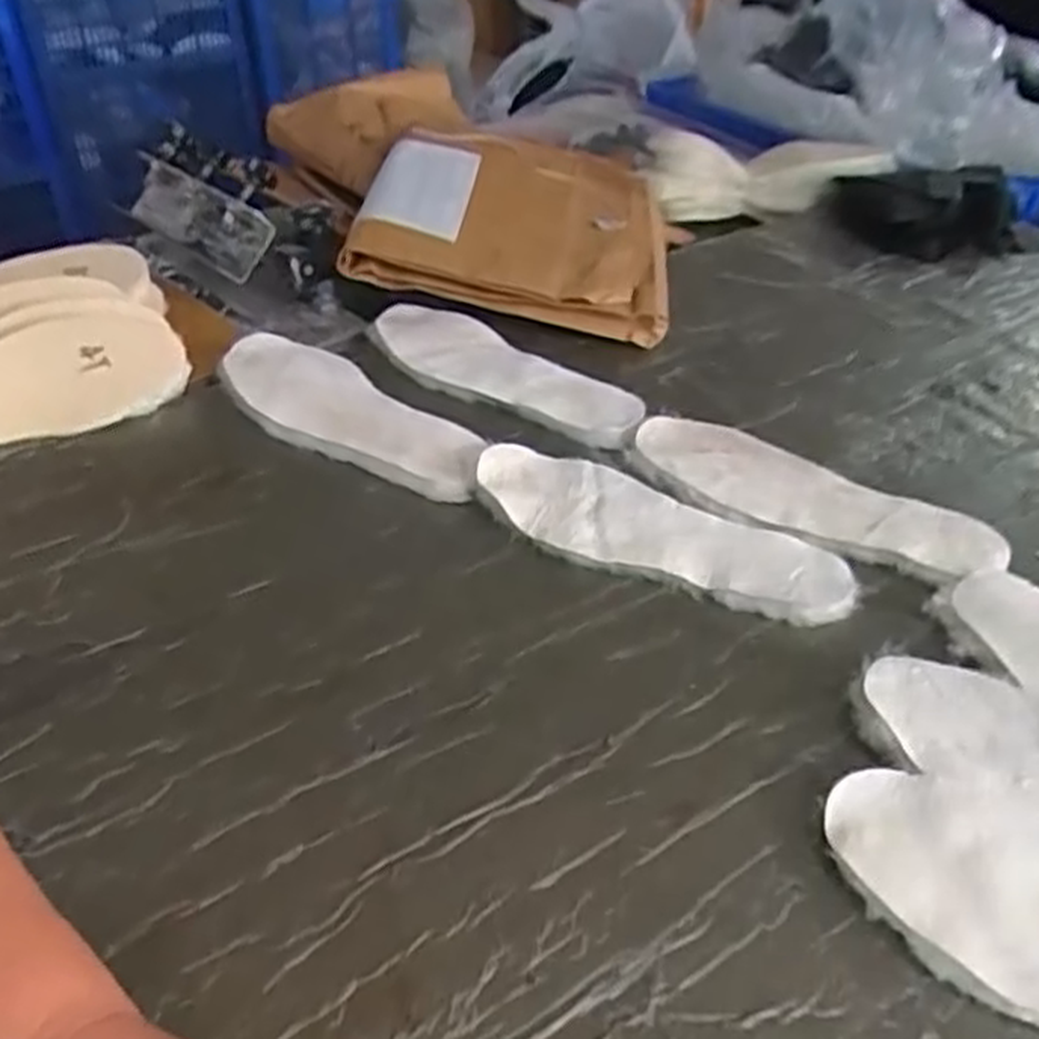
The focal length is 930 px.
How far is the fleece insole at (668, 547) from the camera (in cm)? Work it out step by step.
Edges: (475, 475), (855, 603)
Real size ≈ 27.0 cm
Size in pixels = √((855 - 475)² + (603 - 475)²) = 401 px
Distance = focal length · real size / size in pixels = 930 · 27.0 / 401 = 62.6 cm
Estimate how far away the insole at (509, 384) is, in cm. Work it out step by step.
Edges: (376, 316), (630, 437)
Real size ≈ 23.2 cm
Size in pixels = √((630 - 376)² + (437 - 316)²) = 281 px
Distance = focal length · real size / size in pixels = 930 · 23.2 / 281 = 76.8 cm
